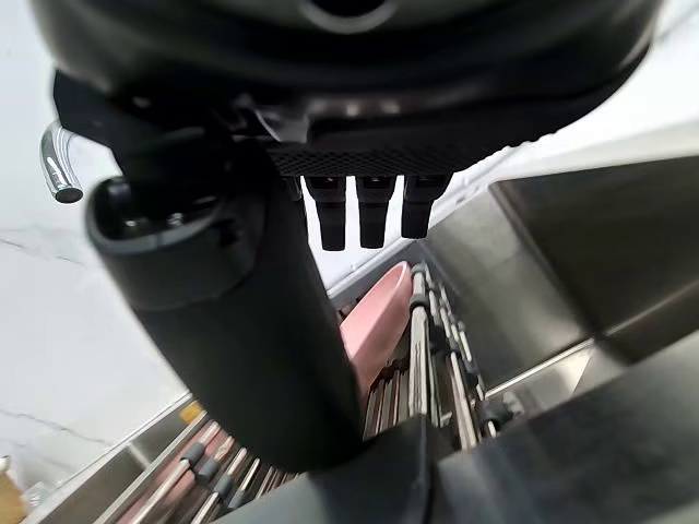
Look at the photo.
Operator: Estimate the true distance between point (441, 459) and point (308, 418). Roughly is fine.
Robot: ~29 mm.
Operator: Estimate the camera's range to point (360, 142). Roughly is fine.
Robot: ~63 mm.
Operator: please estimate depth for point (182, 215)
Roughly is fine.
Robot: ~50 mm.
